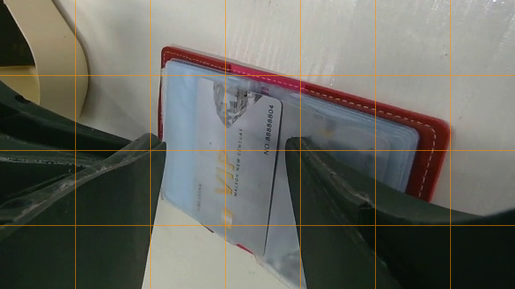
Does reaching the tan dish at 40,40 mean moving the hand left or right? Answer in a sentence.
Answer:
Relative to the gripper, the tan dish at 40,40 is on the left.
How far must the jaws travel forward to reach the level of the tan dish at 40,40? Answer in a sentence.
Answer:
Along the gripper's pointing direction, the tan dish at 40,40 lies ahead of the fingertips by 122 mm.
